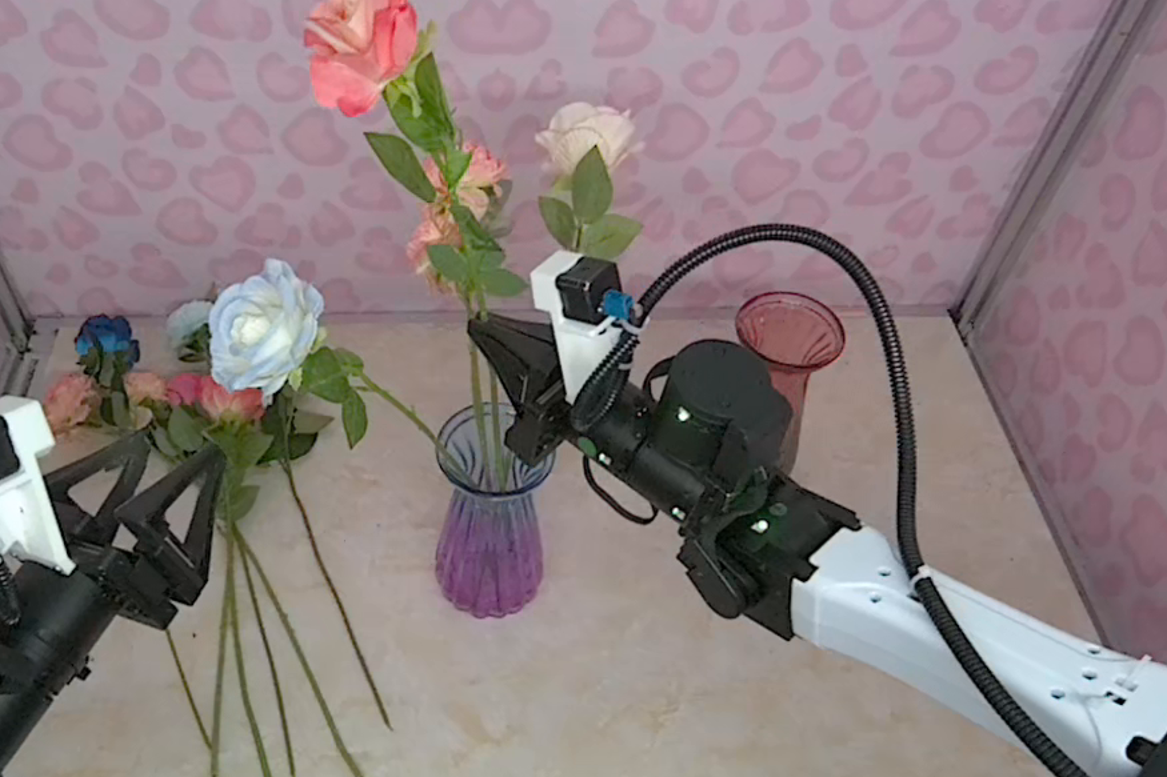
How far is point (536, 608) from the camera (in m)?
0.972
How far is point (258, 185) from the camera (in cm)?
112.4
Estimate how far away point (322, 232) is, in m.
1.185
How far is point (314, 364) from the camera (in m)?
0.646
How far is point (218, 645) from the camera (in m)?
0.960
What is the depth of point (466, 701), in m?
0.925
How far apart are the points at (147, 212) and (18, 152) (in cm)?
14.9
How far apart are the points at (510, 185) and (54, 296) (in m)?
0.705
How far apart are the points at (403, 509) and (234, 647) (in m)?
0.224
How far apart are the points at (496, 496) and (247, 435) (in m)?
0.371
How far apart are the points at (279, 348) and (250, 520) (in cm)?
47.7
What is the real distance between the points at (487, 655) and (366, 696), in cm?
12.3
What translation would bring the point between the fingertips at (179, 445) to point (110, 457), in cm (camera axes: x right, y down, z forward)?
-4.2, 0.7, 0.0
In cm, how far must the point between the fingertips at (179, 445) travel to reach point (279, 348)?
8.4
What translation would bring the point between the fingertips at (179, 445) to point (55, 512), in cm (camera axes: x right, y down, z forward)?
-3.9, 3.0, -9.2
